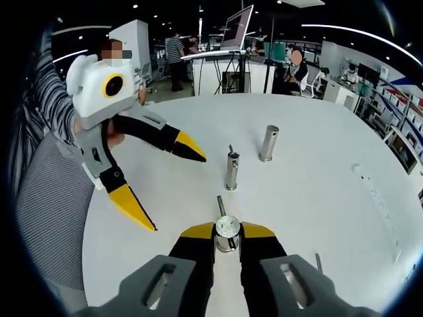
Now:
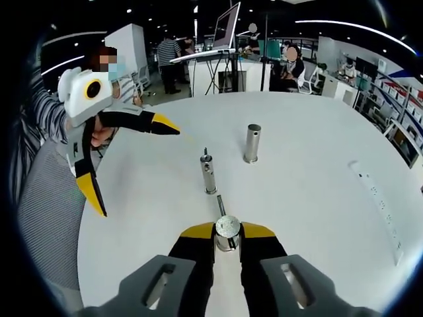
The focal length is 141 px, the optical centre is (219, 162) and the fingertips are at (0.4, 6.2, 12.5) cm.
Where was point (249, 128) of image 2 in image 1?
[268, 129]
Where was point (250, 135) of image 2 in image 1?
[269, 135]
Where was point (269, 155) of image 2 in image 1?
[279, 156]
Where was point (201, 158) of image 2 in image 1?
[229, 155]
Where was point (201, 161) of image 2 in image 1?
[228, 157]
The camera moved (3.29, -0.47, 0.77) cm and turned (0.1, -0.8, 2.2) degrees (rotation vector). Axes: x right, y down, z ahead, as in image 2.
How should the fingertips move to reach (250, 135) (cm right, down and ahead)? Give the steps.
Match in image 1: (269, 135)
Lens distortion: too large to triangulate
Estimated depth ≈ 20.1 cm
Right of the camera ≈ 4.5 cm
Down from the camera ≈ -4.0 cm
Offset = (right, down, depth) − fingertips = (4.5, -4.0, 20.1) − (0.4, 6.2, 12.5) = (4.1, -10.2, 7.6) cm
Between the fingers? no
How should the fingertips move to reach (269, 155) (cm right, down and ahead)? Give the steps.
Match in image 1: (279, 156)
Lens distortion: too large to triangulate
Estimated depth ≈ 24.9 cm
Right of the camera ≈ 9.1 cm
Down from the camera ≈ -1.2 cm
Offset = (right, down, depth) − fingertips = (9.1, -1.2, 24.9) − (0.4, 6.2, 12.5) = (8.7, -7.4, 12.4) cm
Between the fingers? no
